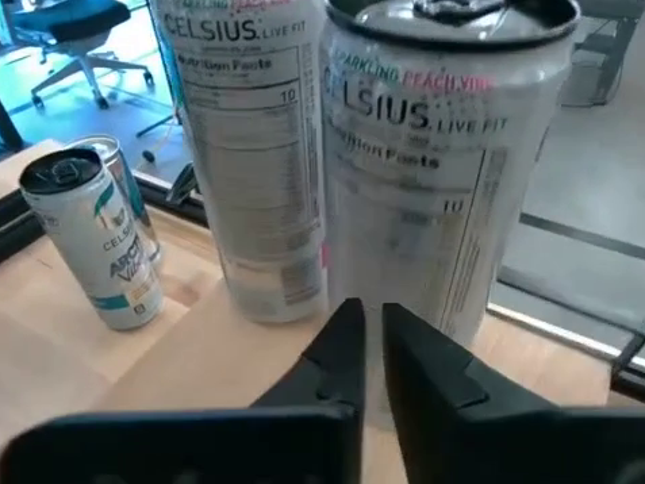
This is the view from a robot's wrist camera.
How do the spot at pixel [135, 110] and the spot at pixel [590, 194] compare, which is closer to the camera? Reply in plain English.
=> Comparing how far the spot at pixel [135, 110] and the spot at pixel [590, 194] are from the camera, the nearer is the spot at pixel [590, 194].
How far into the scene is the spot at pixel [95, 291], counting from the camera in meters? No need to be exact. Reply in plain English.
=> The distance between the lens and the spot at pixel [95, 291] is 0.4m.
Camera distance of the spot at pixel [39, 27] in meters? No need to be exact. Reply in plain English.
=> The depth at the spot at pixel [39, 27] is 2.4m.
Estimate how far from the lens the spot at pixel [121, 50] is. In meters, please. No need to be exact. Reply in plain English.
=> From the viewpoint of this photo, the spot at pixel [121, 50] is 3.1m away.
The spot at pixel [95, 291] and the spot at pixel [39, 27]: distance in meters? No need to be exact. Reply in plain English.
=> The spot at pixel [95, 291] and the spot at pixel [39, 27] are 2.7m apart.
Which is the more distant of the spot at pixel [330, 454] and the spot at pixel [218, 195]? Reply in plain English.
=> Measured from the camera, the farther of the spot at pixel [330, 454] and the spot at pixel [218, 195] is the spot at pixel [218, 195].
